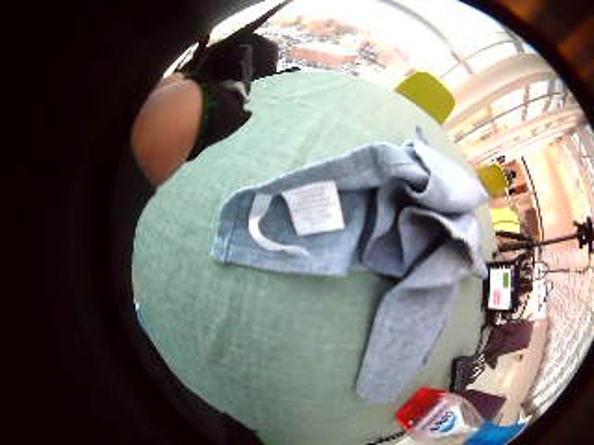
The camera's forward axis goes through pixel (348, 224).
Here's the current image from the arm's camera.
The photo places the spot at pixel [403, 234] at a depth of 5 inches.
The distance between the camera and the spot at pixel [245, 214] comes out to 4 inches.
The range from the camera to the spot at pixel [322, 143] is 7 inches.
The distance between the lens and the spot at pixel [251, 152] is 5 inches.
Measured from the camera, the spot at pixel [355, 342] is 4 inches away.
The distance between the lens and the spot at pixel [357, 312] is 5 inches.
